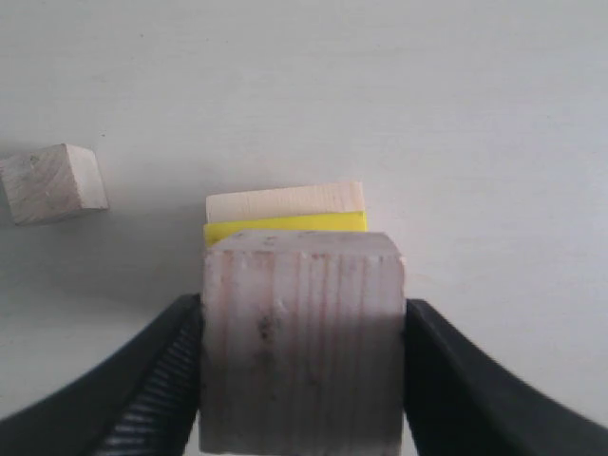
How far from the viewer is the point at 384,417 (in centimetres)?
10.5

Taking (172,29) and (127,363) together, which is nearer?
(127,363)

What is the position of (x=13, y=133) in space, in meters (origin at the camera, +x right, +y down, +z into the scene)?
(-0.182, -0.046, 0.298)

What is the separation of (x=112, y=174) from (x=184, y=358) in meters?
0.23

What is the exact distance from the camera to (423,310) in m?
0.11

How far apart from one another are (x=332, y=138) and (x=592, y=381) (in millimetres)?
239

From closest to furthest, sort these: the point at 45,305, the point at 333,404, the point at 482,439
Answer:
the point at 482,439
the point at 333,404
the point at 45,305

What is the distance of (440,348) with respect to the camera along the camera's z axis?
9.1 centimetres

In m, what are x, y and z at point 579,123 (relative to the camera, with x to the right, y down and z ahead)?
(0.186, -0.056, 0.317)

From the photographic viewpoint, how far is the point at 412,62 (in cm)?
31.1

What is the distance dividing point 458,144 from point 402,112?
4.3 cm

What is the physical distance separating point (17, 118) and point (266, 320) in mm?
271

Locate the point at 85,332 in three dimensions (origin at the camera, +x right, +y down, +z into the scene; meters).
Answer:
(-0.137, 0.079, 0.299)

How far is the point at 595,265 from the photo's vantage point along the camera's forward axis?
0.32 m

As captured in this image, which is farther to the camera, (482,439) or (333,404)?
(333,404)

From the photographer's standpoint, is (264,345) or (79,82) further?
(79,82)

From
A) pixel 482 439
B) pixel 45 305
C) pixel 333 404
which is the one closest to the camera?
pixel 482 439

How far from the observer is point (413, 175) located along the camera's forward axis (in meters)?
0.31

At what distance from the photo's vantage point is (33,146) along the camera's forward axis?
299 millimetres

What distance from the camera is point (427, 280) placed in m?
0.31

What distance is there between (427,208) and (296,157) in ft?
0.31

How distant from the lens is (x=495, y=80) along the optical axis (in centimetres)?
31.4

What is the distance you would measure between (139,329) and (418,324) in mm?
243
